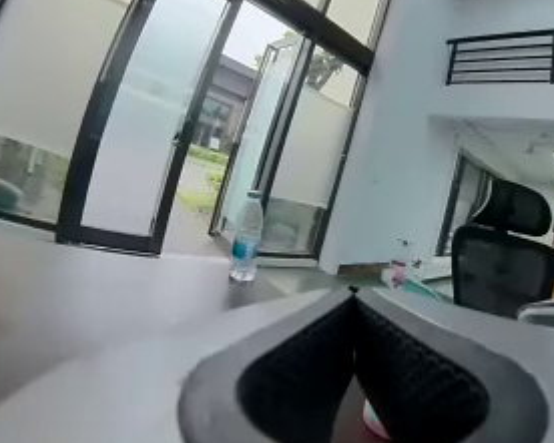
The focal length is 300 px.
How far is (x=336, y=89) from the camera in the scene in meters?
3.21

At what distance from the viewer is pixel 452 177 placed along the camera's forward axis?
15.234 feet

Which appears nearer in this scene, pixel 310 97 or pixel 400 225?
pixel 310 97

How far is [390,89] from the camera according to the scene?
10.486ft

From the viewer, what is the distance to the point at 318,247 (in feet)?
12.09

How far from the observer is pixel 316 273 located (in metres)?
3.48

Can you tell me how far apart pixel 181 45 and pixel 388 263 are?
11.881 ft

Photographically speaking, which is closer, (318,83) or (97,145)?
(97,145)

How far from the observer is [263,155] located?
2.96 m

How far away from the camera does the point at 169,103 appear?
7.888 ft

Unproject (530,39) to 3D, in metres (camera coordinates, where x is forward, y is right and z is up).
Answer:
(2.558, 3.286, 2.291)

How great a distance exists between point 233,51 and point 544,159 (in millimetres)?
5718

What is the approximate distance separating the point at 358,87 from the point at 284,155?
4.368ft

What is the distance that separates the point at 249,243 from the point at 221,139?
8.778 feet

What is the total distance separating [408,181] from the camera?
386.0 cm

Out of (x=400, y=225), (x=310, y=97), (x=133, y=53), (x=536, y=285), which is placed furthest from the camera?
(x=400, y=225)

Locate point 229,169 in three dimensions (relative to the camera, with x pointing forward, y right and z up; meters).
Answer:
(3.353, -0.523, 0.554)

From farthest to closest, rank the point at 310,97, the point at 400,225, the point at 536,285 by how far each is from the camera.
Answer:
the point at 400,225 > the point at 310,97 > the point at 536,285

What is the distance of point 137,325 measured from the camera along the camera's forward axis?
46.7 centimetres

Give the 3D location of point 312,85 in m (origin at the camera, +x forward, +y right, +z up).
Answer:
(3.019, 0.335, 1.453)

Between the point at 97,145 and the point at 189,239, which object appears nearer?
the point at 97,145

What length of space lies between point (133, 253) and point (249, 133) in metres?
1.64

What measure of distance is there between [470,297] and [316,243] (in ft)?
9.17
